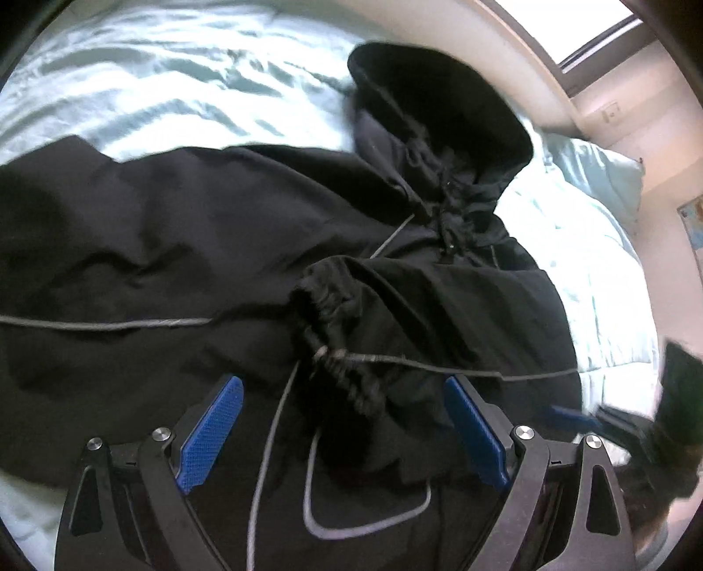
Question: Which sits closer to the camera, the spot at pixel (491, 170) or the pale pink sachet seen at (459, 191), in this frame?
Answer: I can't answer that: there isn't a pale pink sachet in the photo.

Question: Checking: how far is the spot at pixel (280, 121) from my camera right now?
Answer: It's 194 mm away.

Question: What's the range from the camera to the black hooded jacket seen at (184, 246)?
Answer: Around 127 mm.

